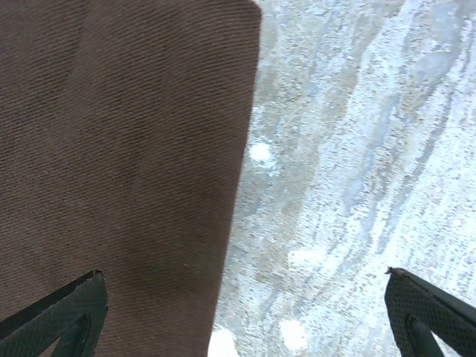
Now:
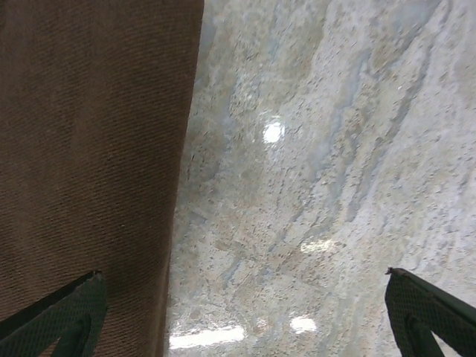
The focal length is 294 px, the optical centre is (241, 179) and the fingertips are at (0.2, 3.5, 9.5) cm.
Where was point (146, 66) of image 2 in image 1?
[214, 114]
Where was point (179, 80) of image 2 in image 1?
[240, 126]
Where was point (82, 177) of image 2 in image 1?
[146, 217]
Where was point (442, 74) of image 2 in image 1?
[462, 118]
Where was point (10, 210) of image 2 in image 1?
[62, 247]
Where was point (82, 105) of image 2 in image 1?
[147, 148]
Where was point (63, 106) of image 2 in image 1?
[128, 148]
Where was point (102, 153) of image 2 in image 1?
[168, 195]
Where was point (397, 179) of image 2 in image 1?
[422, 214]
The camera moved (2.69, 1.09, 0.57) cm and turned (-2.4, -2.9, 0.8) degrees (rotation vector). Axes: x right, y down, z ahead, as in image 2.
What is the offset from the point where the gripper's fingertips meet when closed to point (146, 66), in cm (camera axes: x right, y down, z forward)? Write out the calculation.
Match in image 1: (214, 114)
Lens distortion: small
Without the rotation = (214, 114) rotated by (2.4, 2.9, -0.8) degrees = (228, 101)
Disparity in x = 228 - 146 = 82 px
Pixels from centre = 228 - 241 = -13 px
Depth = (focal length × move right - pixels from centre × move ahead) / disparity = (294 × 2.69 - (-13) × 0.57) / 82 = (790.86 - (-7.41)) / 82 = 798.27 / 82 = 9.7 cm
Right of the camera = (x - centre x) × depth / focal length = (146 - 241) × 9.7 / 294 = -3.1 cm
Down from the camera = (y - centre y) × depth / focal length = (66 - 179) × 9.7 / 294 = -3.7 cm
From the fingertips = (right, down, depth) - fingertips = (-3.1, -3.7, 9.7) - (0.2, 3.5, 9.5) = (-3.3, -7.2, 0.2) cm
Is that point where the fingertips would close? no
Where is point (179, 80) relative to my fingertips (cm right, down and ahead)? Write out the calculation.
Match in image 1: (240, 126)
Lens distortion: small
Without the rotation = (240, 126) rotated by (2.4, 2.9, -0.8) degrees = (254, 113)
Disparity in x = 254 - 179 = 75 px
Pixels from centre = 254 - 241 = 13 px
Depth = (focal length × move right - pixels from centre × move ahead) / disparity = (294 × 2.69 - 13 × 0.57) / 75 = (790.86 - 7.41) / 75 = 783.45 / 75 = 10.4 cm
Right of the camera = (x - centre x) × depth / focal length = (179 - 241) × 10.4 / 294 = -2.2 cm
Down from the camera = (y - centre y) × depth / focal length = (80 - 179) × 10.4 / 294 = -3.5 cm
From the fingertips = (right, down, depth) - fingertips = (-2.2, -3.5, 10.4) - (0.2, 3.5, 9.5) = (-2.4, -7.0, 0.9) cm
Is that point where the fingertips would close? no
